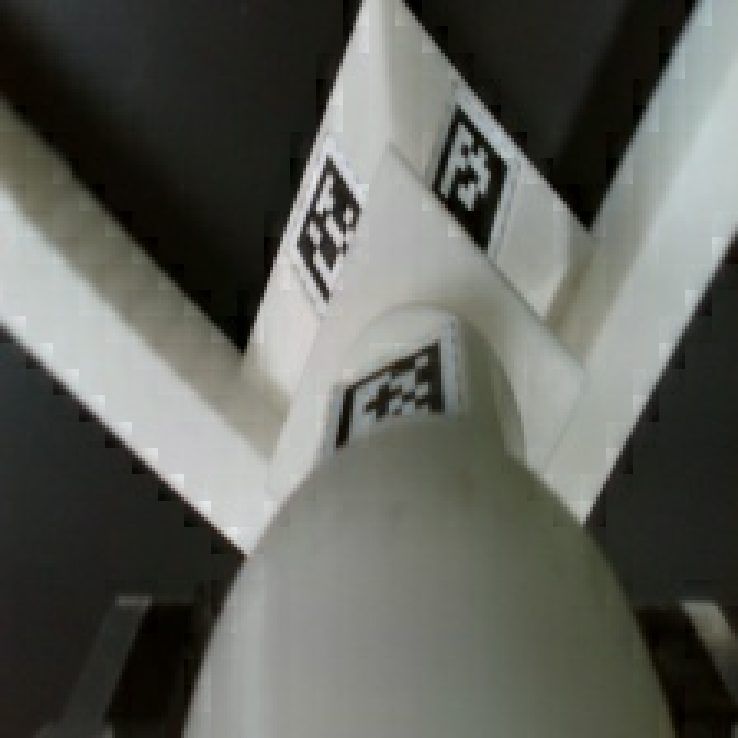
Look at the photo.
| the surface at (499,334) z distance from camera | 11.9cm. |
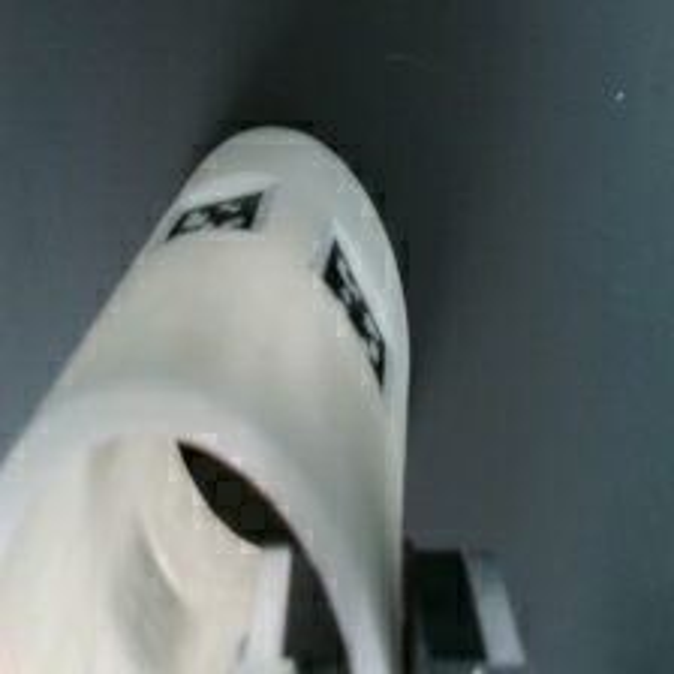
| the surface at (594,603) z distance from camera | 17.4cm. |
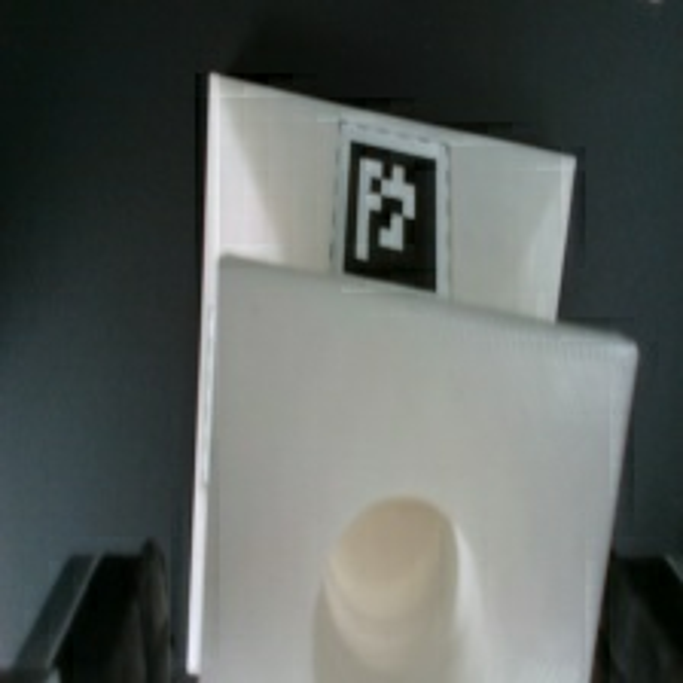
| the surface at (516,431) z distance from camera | 7.2cm. |
